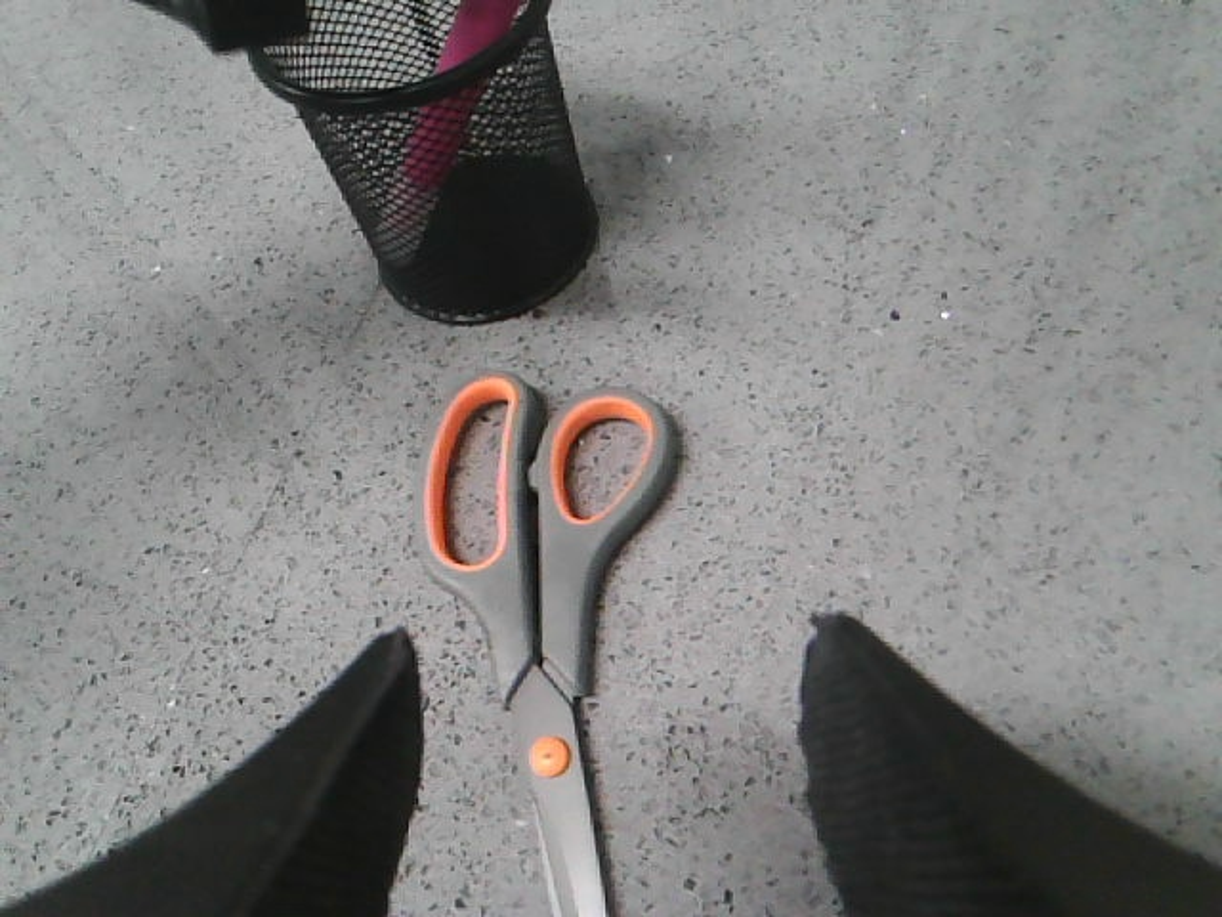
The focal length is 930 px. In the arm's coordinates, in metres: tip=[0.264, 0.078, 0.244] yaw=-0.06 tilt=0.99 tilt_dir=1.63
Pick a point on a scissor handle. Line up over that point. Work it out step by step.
Scissor handle: pixel (579, 545)
Spot straight below the gripper: (726, 883)
Gap right in the image ≈ -0.032 m
Gap up in the image ≈ 0.084 m
Image right, in the arm's axes = (cos(yaw), sin(yaw)) = (cos(-0.06), sin(-0.06)) = (0.998, -0.060)
Image up, in the arm's axes = (-sin(yaw), cos(yaw)) = (0.060, 0.998)
Move = gap right × image right + gap up × image up = -0.032 × (0.998, -0.060) + 0.084 × (0.060, 0.998) = (-0.027, 0.086) m
Goal = tip + move = (0.264, 0.078) + (-0.027, 0.086) = (0.237, 0.164) m
Distance to move = √((-0.027)² + 0.086²) = 0.090 m
Lined up already (within 0.02 m)? 0.090 ≥ 0.02, so no
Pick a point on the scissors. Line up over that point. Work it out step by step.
Scissors: pixel (531, 593)
Spot straight below the gripper: (726, 883)
Gap right in the image ≈ -0.045 m
Gap up in the image ≈ 0.072 m
Image right, in the arm's axes = (cos(yaw), sin(yaw)) = (cos(-0.06), sin(-0.06)) = (0.998, -0.060)
Image up, in the arm's axes = (-sin(yaw), cos(yaw)) = (0.060, 0.998)
Move = gap right × image right + gap up × image up = -0.045 × (0.998, -0.060) + 0.072 × (0.060, 0.998) = (-0.041, 0.075) m
Goal = tip + move = (0.264, 0.078) + (-0.041, 0.075) = (0.223, 0.153) m
Distance to move = √((-0.041)² + 0.075²) = 0.085 m
Lined up already (within 0.02 m)? 0.085 ≥ 0.02, so no
